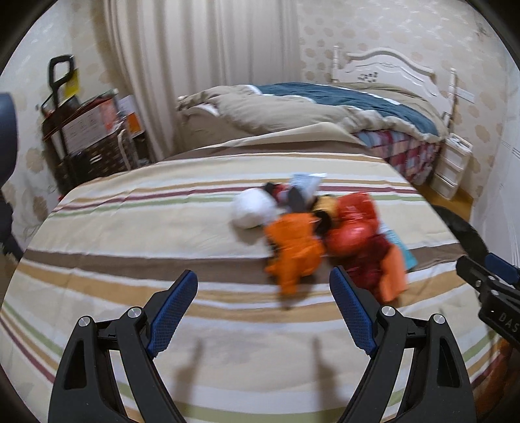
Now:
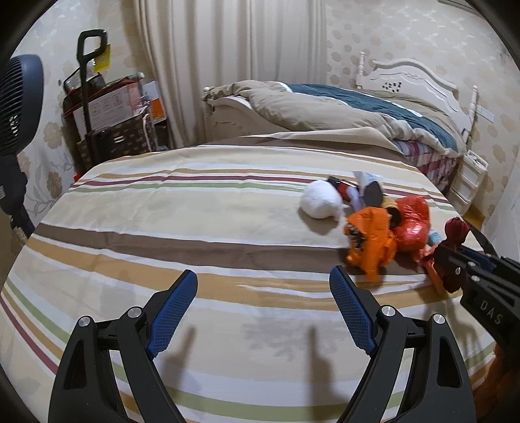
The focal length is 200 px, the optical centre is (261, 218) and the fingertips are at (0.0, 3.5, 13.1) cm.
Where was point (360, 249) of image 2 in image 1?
[277, 260]
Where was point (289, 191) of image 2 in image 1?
[226, 202]
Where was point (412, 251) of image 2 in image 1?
[352, 256]
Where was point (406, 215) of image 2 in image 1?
[344, 217]
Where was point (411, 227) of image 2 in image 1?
[350, 230]
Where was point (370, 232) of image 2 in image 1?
[285, 242]
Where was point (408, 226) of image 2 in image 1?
[347, 229]
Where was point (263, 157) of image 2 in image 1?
[209, 169]
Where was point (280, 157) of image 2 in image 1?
[226, 166]
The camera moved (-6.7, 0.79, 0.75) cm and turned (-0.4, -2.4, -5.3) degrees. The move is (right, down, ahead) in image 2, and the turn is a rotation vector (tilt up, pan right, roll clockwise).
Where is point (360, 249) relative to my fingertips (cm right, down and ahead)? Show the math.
In image 1: (277, 260)
Lens distortion: too large to triangulate
Depth: about 15.3 cm
Right of the camera: about 8.4 cm
Down from the camera: about 2.6 cm
Offset = (right, down, depth) - fingertips = (8.4, 2.6, 15.3) - (0.0, 3.5, 13.1) = (8.4, -0.9, 2.2) cm
Is that point where the fingertips would close? no
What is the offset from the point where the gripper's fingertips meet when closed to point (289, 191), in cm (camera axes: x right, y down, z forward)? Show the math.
In image 1: (226, 202)
Lens distortion: small
Corrected for the turn = (226, 202) rotated by (0.4, 2.4, 5.3) degrees = (236, 198)
Shift in x = 236 - 289 = -53 px
Pixels from centre = 236 - 261 = -25 px
Depth = (focal length * move right - pixels from centre * move ahead) / shift = (200 * (-6.7) - (-25) * 0.75) / (-53) = (-1340 - (-18.75)) / (-53) = -1321.25 / (-53) = 24.9 cm
Right of the camera = (x - centre x) * depth / focal length = (289 - 261) * 24.9 / 200 = 3.5 cm
Down from the camera = (y - centre y) * depth / focal length = (191 - 218) * 24.9 / 200 = -3.4 cm
Offset = (right, down, depth) - fingertips = (3.5, -3.4, 24.9) - (0.0, 3.5, 13.1) = (3.5, -6.9, 11.8) cm
Is that point where the fingertips would close? no
